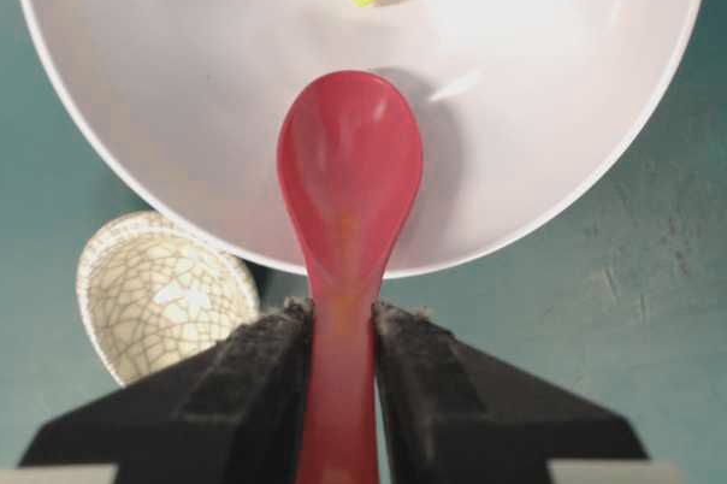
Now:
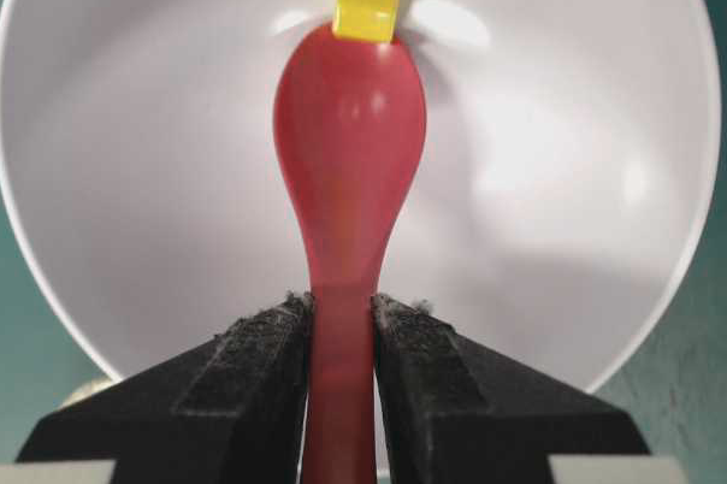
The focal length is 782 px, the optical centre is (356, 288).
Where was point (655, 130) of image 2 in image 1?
out of view
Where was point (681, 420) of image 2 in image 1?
[680, 248]
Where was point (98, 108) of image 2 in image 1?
out of view
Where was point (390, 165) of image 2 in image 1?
moved
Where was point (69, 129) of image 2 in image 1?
out of view
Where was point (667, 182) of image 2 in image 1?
out of view
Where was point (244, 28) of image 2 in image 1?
out of view
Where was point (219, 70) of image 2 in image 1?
out of view
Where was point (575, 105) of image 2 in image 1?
out of view
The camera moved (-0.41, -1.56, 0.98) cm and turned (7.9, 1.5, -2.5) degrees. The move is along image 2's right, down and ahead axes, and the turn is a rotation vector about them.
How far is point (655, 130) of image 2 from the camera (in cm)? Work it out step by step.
Same point in image 1: out of view, so can't triangulate
Depth by eye ≈ 17.4 cm
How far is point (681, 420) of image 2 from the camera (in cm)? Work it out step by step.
Same point in image 1: (680, 248)
Lens distortion: small
Without the rotation = (680, 248) rotated by (-7.9, -1.5, 2.5) degrees = (656, 370)
Parallax in y = 370 - 420 = -50 px
Pixels from centre = 370 - 288 = 82 px
Depth = (focal length * move down - pixels from centre * move ahead) / parallax = (782 * (-1.56) - 82 * 0.98) / (-50) = (-1219.92 - 80.36) / (-50) = -1300.28 / (-50) = 26.0 cm
